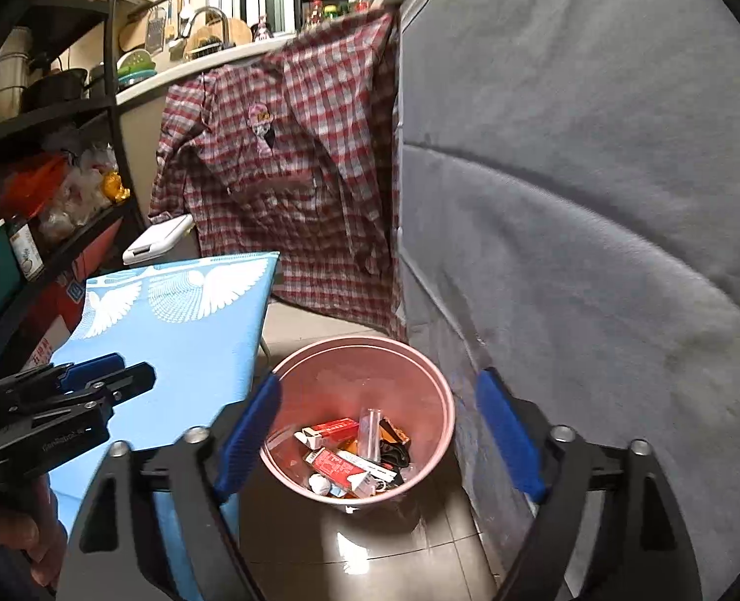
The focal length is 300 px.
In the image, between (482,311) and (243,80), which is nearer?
(482,311)

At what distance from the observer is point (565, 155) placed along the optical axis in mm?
116

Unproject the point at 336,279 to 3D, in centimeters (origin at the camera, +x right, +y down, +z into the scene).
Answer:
(-9.2, -5.9, 83.3)

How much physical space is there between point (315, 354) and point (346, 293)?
411mm

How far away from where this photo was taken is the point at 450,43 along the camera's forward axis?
0.656 ft

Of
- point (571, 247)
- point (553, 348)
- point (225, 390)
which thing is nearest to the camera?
point (571, 247)

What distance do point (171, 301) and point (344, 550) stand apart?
1.808 feet

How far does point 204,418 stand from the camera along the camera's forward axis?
0.914 ft

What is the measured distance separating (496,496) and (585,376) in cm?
18.2

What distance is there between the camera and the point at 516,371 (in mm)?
202

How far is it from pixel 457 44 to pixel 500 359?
0.279 meters

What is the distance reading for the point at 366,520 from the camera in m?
0.443

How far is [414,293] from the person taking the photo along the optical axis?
0.482 metres

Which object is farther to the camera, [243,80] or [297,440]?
[243,80]

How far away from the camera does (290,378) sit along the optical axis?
0.420 metres

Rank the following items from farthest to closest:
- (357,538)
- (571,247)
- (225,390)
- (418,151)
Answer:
(357,538)
(418,151)
(225,390)
(571,247)

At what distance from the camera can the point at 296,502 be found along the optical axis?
1.546 feet

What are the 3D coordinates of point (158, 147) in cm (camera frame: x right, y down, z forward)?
(-63.4, -45.3, 65.3)

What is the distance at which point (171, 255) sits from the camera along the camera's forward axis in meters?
0.702

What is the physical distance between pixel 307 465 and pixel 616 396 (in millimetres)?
457

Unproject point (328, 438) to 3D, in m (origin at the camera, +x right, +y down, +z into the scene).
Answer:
(-0.068, 0.222, 0.450)

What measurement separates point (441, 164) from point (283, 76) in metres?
0.487

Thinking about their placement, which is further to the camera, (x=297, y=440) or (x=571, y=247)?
(x=297, y=440)
